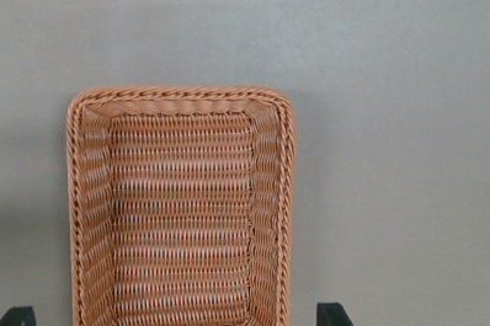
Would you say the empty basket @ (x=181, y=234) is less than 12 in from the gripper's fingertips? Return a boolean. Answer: false
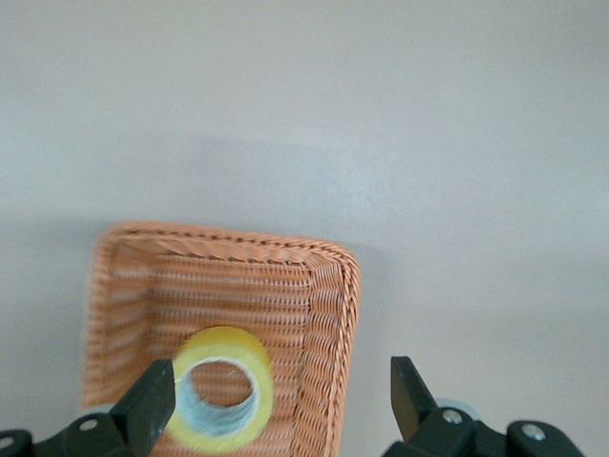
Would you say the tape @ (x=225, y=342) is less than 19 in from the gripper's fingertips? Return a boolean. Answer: true
